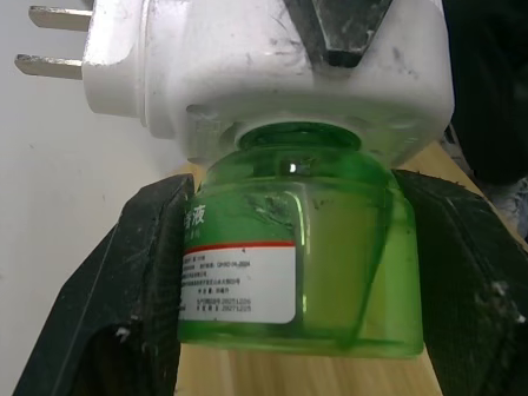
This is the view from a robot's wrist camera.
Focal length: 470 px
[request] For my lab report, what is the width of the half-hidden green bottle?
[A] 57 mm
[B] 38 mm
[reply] B
